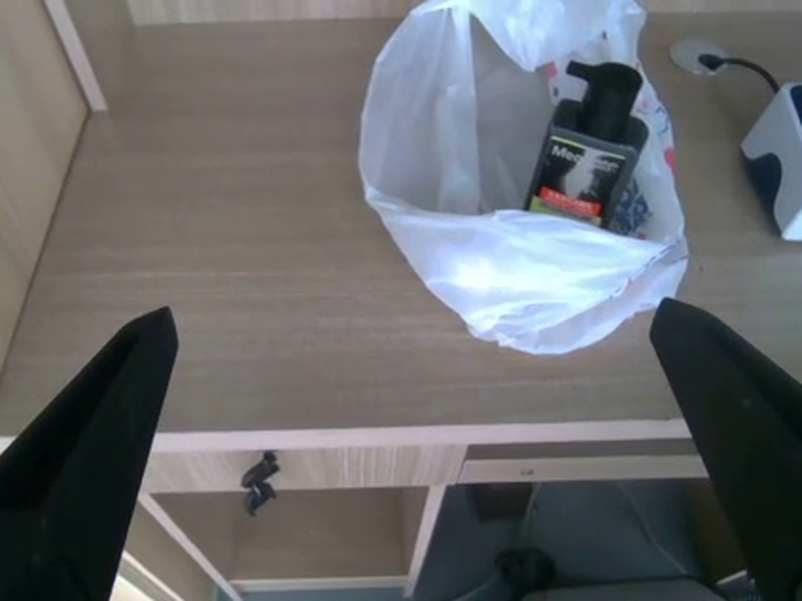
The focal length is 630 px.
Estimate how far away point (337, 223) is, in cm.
49.1
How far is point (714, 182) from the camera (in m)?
0.52
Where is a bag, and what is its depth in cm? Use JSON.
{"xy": [545, 280], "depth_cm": 38.6}
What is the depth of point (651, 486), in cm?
110.5
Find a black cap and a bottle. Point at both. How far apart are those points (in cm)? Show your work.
Black cap: at (615, 82), depth ≈ 37.7 cm
Bottle: at (594, 138), depth ≈ 39.8 cm
Difference in the image plane ≈ 2.8 cm
Depth difference = 39.8 - 37.7 = 2.1 cm
Straight-line distance = sqrt(difference in the image plane^2 + depth difference^2) = sqrt(2.8^2 + 2.1^2) = 3.5 cm
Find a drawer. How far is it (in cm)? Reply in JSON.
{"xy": [356, 465], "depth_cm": 48.3}
